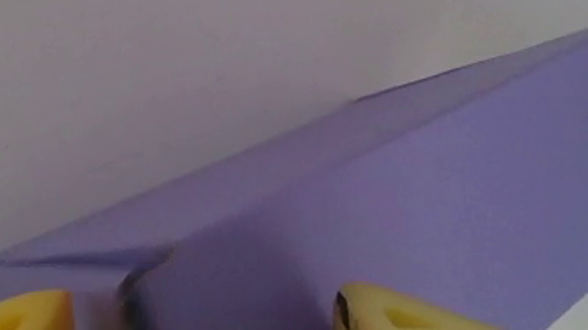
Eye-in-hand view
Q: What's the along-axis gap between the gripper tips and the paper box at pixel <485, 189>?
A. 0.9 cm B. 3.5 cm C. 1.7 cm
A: B
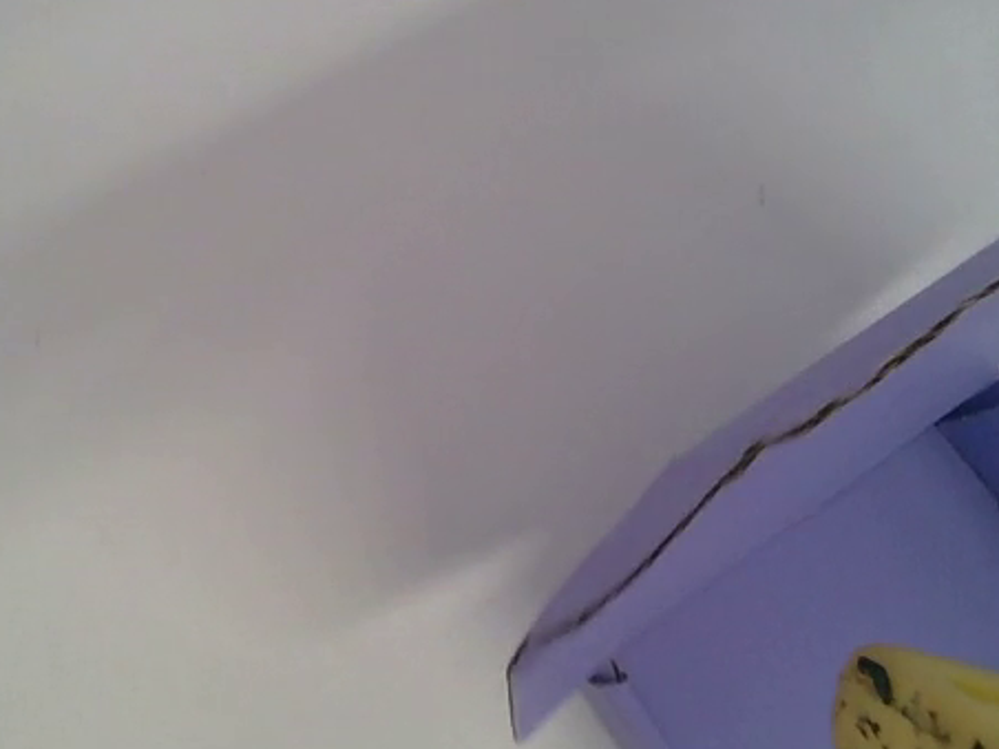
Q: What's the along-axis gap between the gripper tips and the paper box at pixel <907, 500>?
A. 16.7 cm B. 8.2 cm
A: A
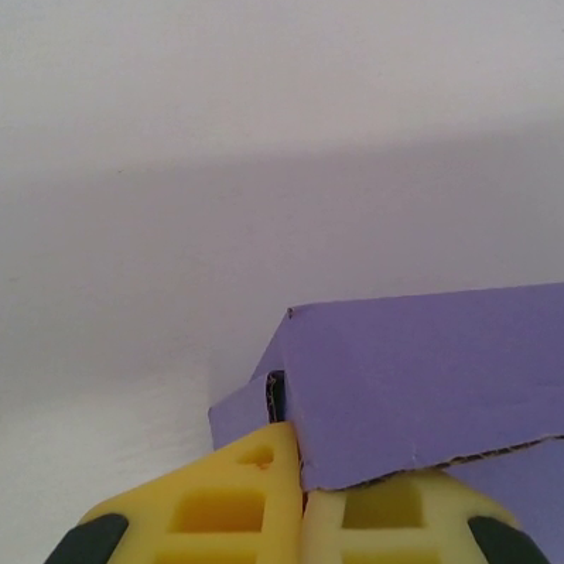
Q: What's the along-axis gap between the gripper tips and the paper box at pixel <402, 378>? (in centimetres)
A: 1.2 cm
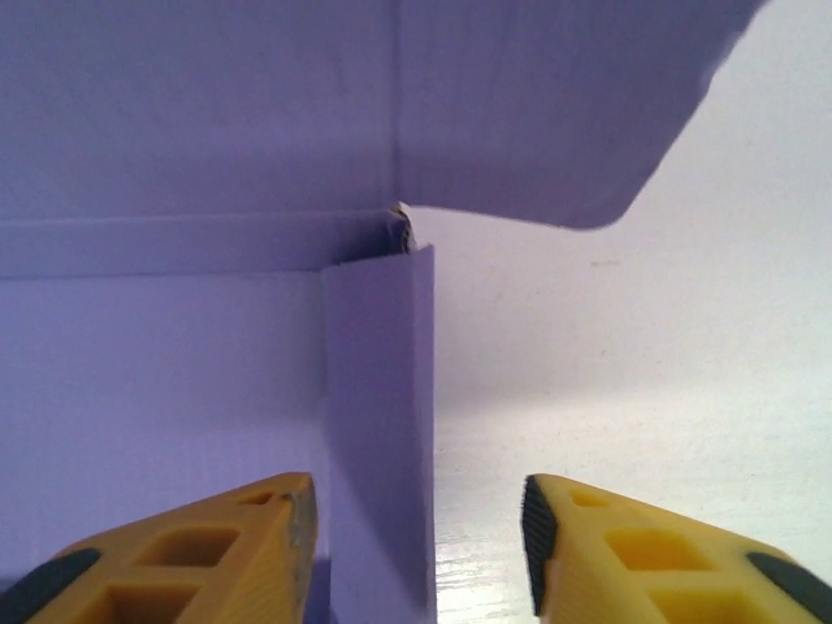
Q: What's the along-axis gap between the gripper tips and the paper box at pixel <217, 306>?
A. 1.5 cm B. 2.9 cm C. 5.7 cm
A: C
